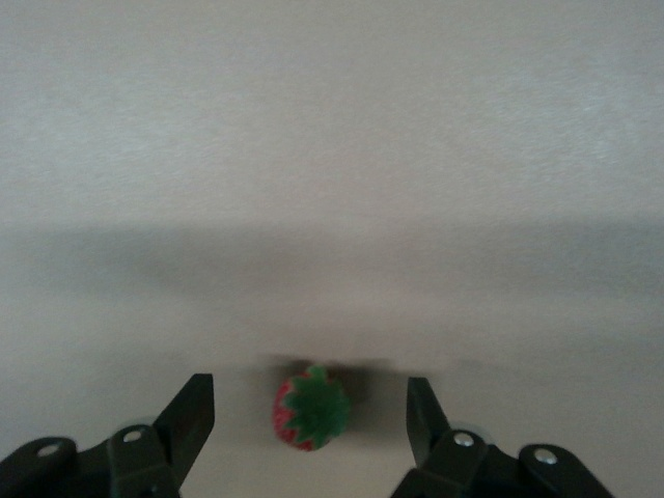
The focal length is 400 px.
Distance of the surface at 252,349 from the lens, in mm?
around 176 mm
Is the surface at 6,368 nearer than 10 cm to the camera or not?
no
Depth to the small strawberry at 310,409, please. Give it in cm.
around 15.6 cm
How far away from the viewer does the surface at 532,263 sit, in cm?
around 16.0 cm
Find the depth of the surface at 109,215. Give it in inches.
around 6.8 in
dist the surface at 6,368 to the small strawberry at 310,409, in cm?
around 14.9 cm
